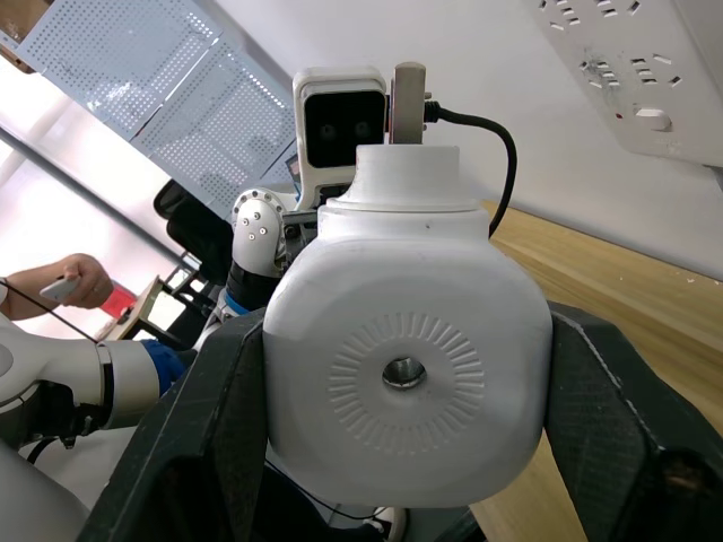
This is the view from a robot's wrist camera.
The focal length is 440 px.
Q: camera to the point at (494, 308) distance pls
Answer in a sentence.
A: The photo places the point at (494, 308) at a depth of 3.2 in.
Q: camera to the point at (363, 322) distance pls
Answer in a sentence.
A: The photo places the point at (363, 322) at a depth of 3.3 in.
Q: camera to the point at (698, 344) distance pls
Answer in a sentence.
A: The photo places the point at (698, 344) at a depth of 13.2 in.
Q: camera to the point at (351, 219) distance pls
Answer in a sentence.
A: The photo places the point at (351, 219) at a depth of 3.5 in.
